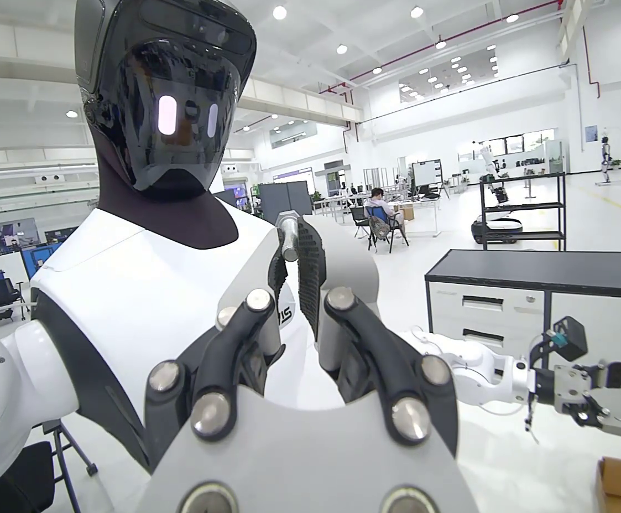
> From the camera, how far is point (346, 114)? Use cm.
Roughly 644.5 cm
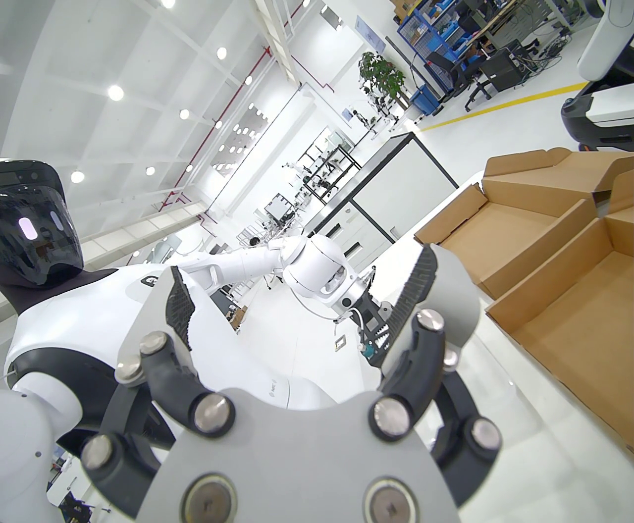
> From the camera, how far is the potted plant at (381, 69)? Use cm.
Roughly 371.4 cm
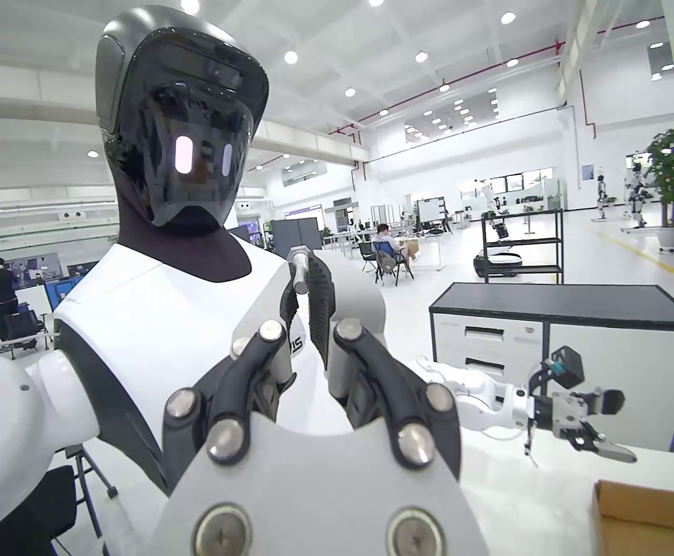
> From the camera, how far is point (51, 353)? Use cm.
Roughly 23.5 cm
